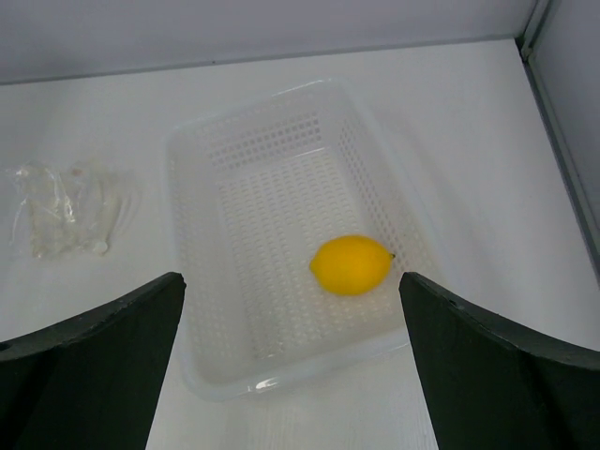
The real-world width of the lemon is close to 7.9cm.
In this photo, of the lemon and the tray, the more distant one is the lemon.
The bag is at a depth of 56.5cm.
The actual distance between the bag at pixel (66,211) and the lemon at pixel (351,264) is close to 45.5cm.
